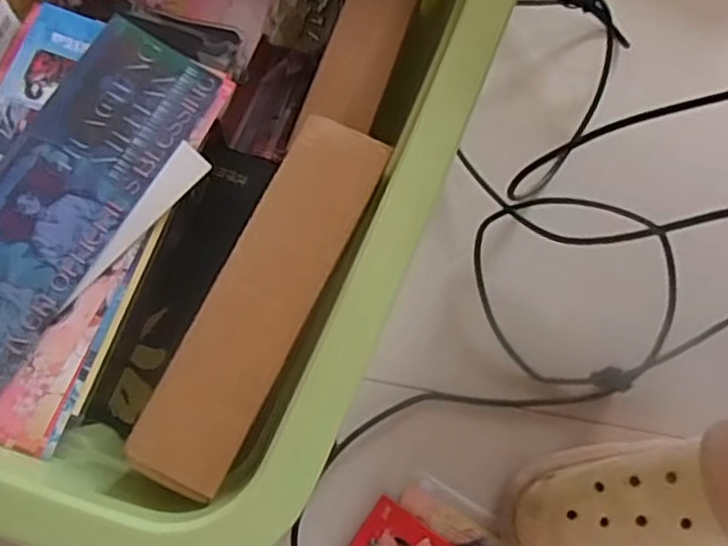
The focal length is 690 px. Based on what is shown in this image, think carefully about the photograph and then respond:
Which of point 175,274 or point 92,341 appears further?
point 175,274

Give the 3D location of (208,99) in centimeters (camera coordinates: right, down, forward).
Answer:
(-6.9, -7.7, 29.8)

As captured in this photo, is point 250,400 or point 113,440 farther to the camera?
point 113,440

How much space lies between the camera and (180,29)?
1.178 feet

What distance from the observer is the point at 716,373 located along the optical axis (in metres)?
0.54

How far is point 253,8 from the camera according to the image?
377 millimetres

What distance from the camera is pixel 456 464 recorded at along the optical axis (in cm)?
52.2

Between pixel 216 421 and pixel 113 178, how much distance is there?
0.366ft

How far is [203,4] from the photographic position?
0.38 metres

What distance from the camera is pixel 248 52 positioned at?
367mm

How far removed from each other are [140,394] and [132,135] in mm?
140

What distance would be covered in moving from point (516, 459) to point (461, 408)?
0.174ft

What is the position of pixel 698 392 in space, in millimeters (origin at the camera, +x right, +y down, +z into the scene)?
(240, 86, 538)

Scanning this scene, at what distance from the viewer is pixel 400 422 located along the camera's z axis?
0.52 metres

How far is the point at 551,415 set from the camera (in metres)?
0.54

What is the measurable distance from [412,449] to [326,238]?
11.10 inches

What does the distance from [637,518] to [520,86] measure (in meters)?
0.34

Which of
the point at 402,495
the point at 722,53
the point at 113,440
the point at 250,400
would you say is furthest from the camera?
the point at 722,53

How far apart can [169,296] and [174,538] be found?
6.18 inches

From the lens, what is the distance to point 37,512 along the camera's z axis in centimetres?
23.2

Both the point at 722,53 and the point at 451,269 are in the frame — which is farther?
the point at 722,53

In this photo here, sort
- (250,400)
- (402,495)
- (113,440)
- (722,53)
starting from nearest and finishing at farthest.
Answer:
(250,400) → (113,440) → (402,495) → (722,53)

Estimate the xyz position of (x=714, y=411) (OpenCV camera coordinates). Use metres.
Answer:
(0.250, 0.099, 0.536)
